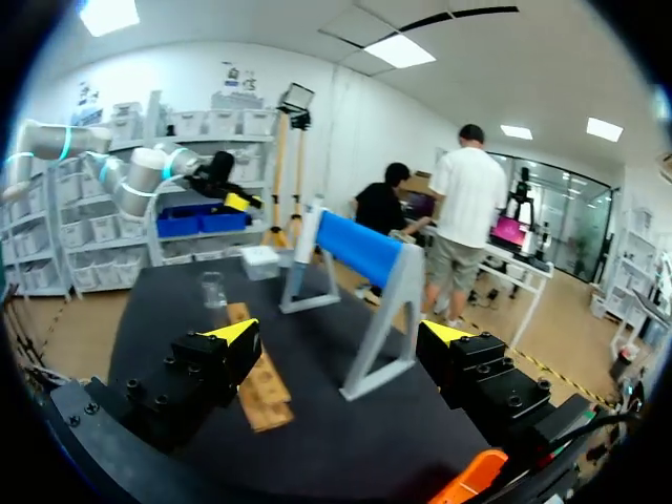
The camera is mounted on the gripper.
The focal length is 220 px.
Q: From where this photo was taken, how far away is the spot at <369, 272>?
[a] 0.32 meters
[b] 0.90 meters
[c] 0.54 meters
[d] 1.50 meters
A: [a]
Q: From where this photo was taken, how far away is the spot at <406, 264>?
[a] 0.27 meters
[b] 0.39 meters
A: [a]
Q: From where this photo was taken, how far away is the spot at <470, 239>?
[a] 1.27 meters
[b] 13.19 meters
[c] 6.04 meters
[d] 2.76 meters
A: [a]
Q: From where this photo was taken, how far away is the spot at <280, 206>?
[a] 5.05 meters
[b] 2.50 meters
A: [b]
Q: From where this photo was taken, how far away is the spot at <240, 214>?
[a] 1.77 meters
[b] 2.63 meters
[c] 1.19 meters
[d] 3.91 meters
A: [a]
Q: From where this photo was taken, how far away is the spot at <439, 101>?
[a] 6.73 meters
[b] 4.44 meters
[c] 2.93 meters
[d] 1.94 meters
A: [c]
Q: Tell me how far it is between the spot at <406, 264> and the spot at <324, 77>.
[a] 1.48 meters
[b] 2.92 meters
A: [b]
